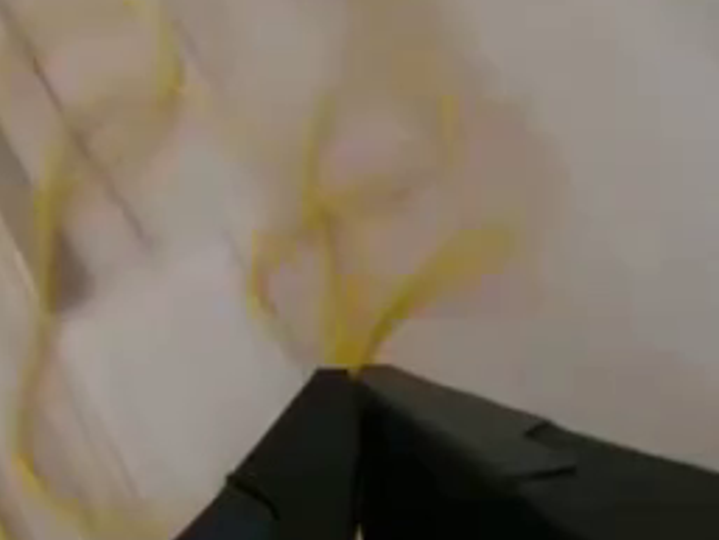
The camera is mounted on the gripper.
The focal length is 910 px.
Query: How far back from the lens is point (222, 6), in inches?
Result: ~6.5in
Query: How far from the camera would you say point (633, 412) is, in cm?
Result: ~14.9cm
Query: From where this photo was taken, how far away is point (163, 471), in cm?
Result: ~14.9cm
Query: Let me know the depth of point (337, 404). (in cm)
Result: ~9.4cm
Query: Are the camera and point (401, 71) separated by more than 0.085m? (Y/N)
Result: Y
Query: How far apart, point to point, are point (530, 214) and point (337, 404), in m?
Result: ~0.072m
